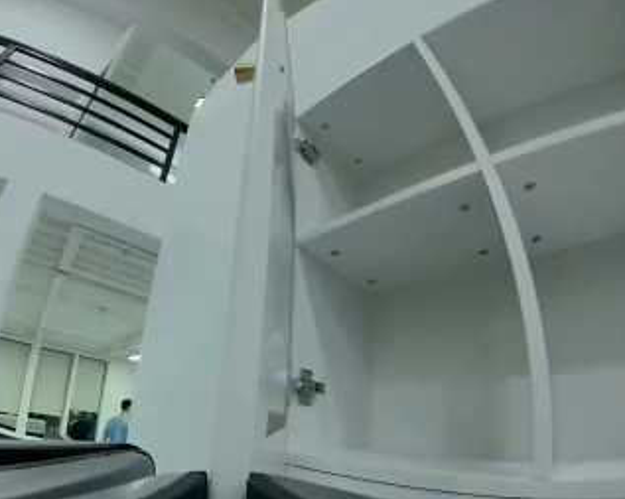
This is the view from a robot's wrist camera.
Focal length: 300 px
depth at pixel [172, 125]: 237 cm
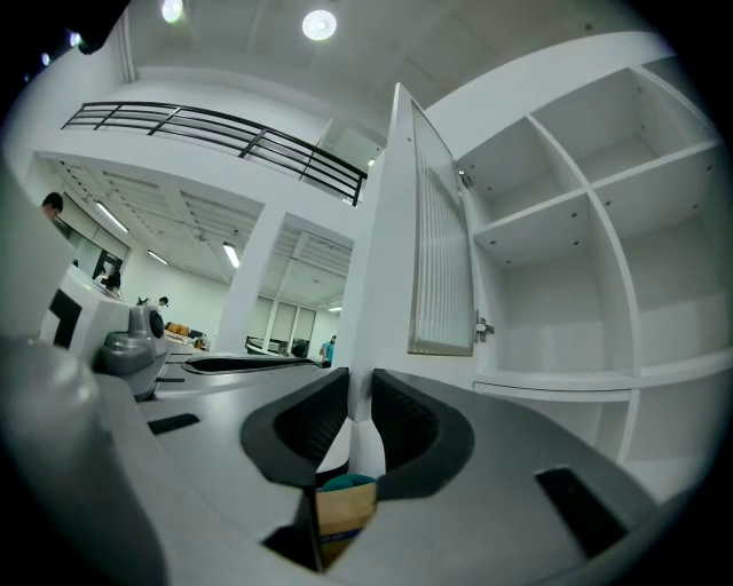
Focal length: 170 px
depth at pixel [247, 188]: 133 cm
